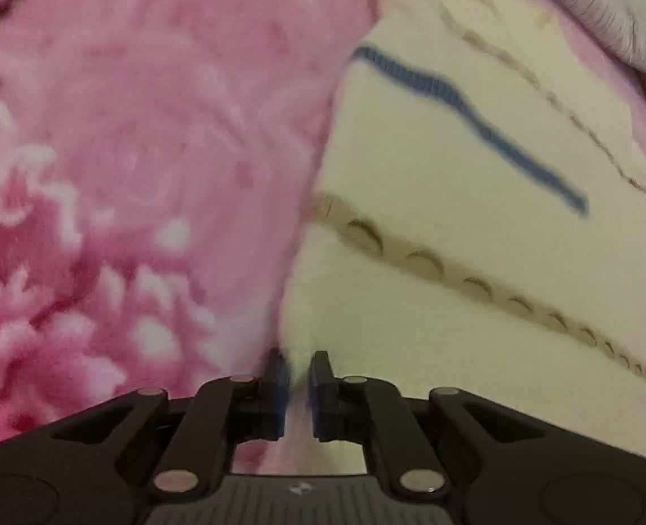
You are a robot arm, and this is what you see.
Q: The pink floral blanket at (93, 170) vs the cream knitted sweater at (466, 214): is the first one farther from the camera? Yes or no?
A: no
Q: The spot at (446, 231) vs the spot at (286, 213): is the first one farther from the camera? Yes or no?
A: yes
Q: The spot at (244, 212) vs the spot at (368, 45): is the first one farther from the camera? Yes or no?
A: no
